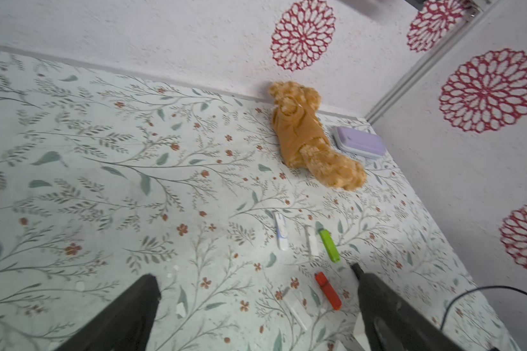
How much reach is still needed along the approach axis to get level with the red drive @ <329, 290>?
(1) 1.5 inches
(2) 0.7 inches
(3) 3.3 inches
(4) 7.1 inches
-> (4)
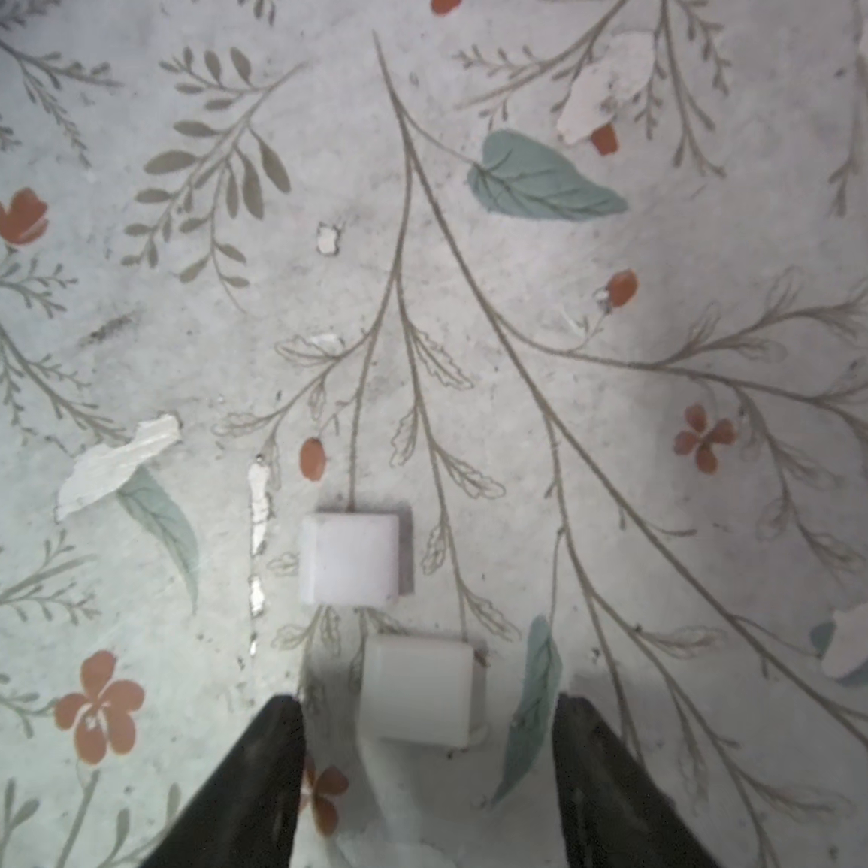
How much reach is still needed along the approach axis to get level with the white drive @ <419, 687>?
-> 0.3 inches
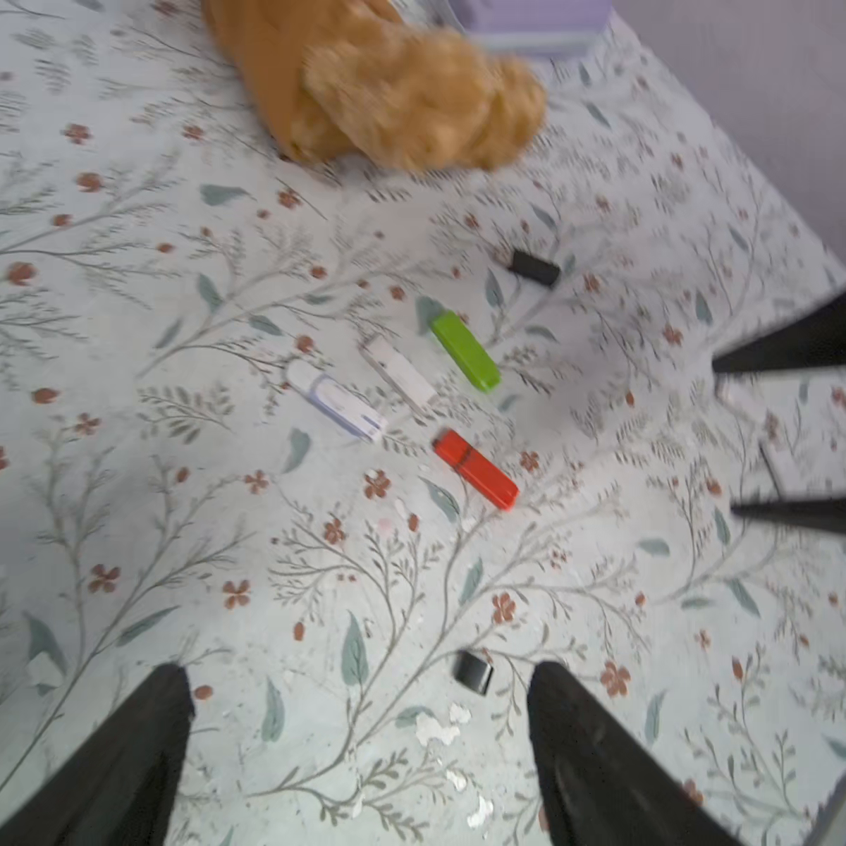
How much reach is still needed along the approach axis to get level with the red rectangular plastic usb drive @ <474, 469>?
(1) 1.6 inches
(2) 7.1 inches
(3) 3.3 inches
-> (2)
